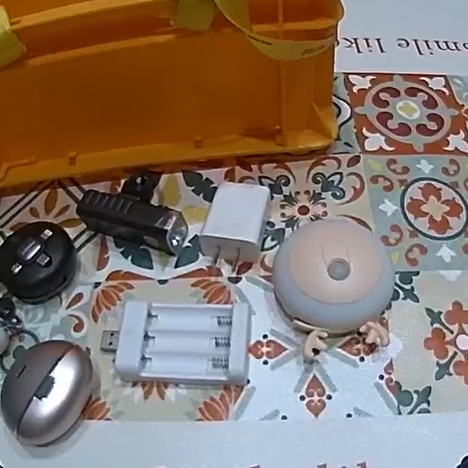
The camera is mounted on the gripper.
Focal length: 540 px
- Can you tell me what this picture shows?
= Several small gadgets are laid out on a colorful tile-patterned surface in front of an orange-yellow plastic container.
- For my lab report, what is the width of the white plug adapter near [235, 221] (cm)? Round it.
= 4
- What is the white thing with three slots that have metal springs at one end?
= It looks like a battery charger with three empty slots showing.
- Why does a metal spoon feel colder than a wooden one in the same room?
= Metal conducts heat away from your hand faster than wood does.
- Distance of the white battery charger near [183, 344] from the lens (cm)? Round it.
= 32
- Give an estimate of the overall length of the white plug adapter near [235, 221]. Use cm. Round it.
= 5
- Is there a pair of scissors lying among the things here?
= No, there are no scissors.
